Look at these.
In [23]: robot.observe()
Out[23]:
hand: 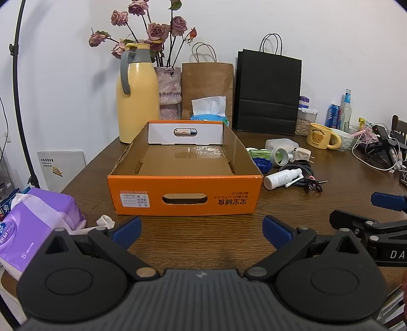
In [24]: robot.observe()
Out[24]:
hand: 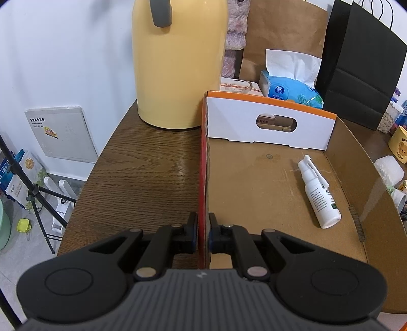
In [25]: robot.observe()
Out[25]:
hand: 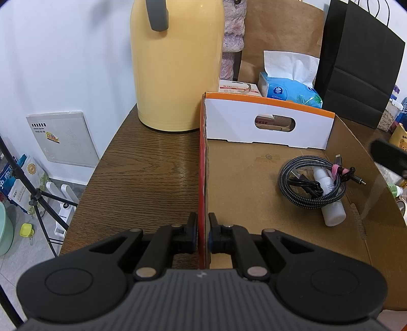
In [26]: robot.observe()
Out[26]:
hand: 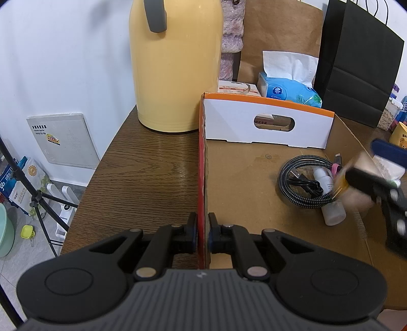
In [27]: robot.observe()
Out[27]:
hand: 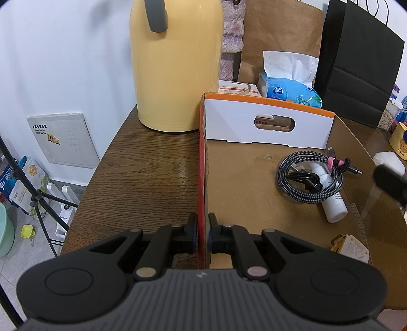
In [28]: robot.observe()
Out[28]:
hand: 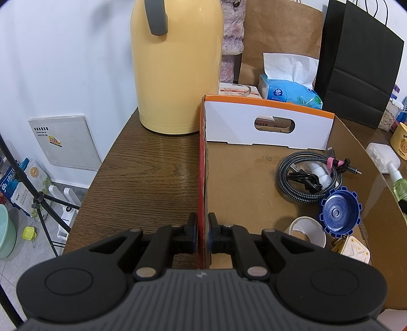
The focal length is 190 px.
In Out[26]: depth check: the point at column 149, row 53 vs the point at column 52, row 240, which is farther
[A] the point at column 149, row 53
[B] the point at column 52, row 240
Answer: [B]
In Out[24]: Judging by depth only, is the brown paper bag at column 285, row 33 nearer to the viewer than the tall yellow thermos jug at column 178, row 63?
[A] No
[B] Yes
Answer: [A]
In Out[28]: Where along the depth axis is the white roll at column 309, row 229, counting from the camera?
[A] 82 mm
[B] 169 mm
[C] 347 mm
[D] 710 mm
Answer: [B]
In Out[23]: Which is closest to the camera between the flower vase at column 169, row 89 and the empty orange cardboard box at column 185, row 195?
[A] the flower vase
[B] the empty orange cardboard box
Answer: [B]
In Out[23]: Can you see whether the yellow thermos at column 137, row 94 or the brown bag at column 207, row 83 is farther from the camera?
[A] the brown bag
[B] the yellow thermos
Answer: [A]
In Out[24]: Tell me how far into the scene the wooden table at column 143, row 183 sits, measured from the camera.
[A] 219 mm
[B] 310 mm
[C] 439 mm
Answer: [A]
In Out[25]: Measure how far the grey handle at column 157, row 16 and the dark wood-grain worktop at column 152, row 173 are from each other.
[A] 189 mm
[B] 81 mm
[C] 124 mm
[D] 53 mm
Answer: [A]
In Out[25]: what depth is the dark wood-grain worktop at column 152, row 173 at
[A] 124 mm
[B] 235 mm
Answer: [B]
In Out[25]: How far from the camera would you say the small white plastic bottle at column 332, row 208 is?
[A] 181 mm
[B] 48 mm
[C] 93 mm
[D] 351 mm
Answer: [A]
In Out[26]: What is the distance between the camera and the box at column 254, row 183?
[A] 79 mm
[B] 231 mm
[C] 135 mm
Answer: [B]
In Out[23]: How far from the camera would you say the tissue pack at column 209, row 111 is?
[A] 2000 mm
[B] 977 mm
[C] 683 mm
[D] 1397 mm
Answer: [C]
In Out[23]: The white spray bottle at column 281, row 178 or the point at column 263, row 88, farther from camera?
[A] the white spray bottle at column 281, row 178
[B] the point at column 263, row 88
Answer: [B]
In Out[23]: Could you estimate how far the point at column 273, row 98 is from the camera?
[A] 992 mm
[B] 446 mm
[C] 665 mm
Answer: [C]
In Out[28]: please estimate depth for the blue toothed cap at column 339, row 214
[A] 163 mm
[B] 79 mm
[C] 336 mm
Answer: [A]
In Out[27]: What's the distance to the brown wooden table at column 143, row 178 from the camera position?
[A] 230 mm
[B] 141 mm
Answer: [A]
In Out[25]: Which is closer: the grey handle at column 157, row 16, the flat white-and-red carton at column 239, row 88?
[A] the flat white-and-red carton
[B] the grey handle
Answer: [B]
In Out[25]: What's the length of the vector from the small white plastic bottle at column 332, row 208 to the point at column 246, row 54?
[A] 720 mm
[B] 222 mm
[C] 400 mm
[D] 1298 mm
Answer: [C]
